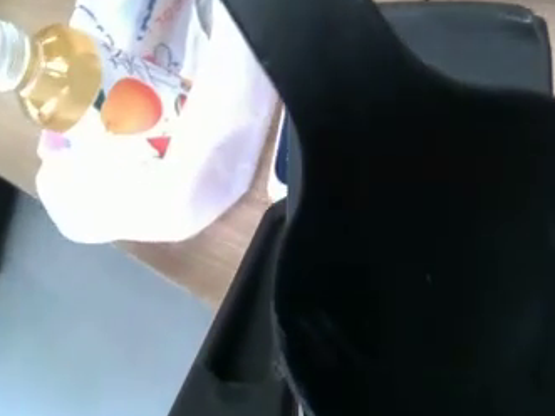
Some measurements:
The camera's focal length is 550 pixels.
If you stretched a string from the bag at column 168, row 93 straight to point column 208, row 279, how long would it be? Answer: About 5.5in.
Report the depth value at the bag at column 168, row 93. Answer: 16.0in from the camera.
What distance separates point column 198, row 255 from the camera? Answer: It's 17.3in away.
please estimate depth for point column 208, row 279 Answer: The depth is 16.8in.
